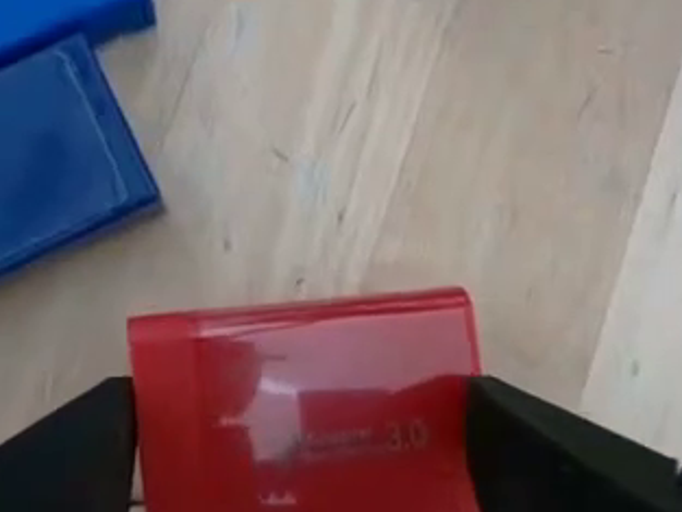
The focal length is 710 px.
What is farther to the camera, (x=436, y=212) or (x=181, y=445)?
(x=436, y=212)

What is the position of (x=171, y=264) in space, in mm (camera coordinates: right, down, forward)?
(-30, 2, 123)

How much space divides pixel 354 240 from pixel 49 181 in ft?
0.17

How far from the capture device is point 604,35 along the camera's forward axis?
136 millimetres

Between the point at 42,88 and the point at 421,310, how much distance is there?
0.07 meters

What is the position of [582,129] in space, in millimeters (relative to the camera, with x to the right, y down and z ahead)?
(42, -22, 134)

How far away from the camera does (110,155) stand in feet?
0.35

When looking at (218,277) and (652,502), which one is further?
(218,277)

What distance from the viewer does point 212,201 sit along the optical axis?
12.5cm

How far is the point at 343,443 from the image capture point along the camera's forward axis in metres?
0.10

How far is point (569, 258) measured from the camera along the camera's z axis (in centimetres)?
13.3

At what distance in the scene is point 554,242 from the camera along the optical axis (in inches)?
5.22

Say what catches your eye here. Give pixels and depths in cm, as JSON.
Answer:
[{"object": "red block", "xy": [303, 443], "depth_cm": 9.9}]

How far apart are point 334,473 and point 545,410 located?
3.0 cm

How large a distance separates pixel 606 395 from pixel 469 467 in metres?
0.04

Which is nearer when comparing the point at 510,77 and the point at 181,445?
the point at 181,445

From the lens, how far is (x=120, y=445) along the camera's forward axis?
89mm

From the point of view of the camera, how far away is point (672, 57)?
0.450 feet
